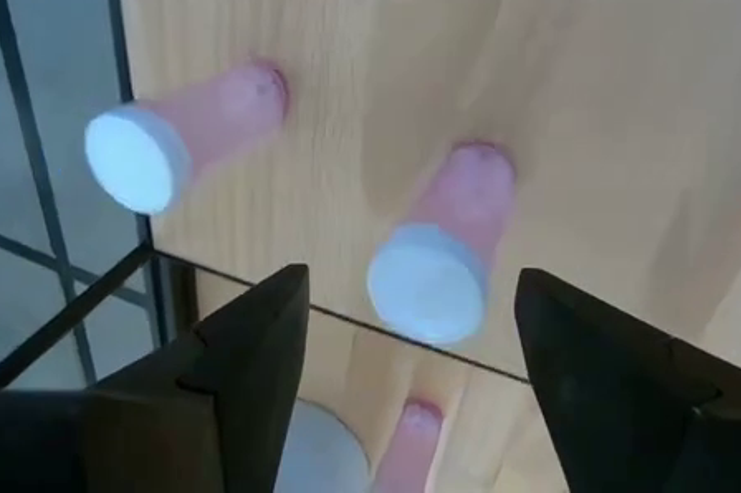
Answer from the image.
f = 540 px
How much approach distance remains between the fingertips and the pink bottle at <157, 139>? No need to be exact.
3 centimetres
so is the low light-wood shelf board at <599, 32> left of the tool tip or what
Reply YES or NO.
NO
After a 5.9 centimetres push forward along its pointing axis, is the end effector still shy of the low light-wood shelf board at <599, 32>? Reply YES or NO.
NO
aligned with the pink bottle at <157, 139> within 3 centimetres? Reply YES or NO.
NO
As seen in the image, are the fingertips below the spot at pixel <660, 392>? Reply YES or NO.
NO
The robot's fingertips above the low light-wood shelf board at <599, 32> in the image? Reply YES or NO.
NO
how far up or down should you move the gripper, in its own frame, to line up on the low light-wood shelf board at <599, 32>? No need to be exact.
5 centimetres up
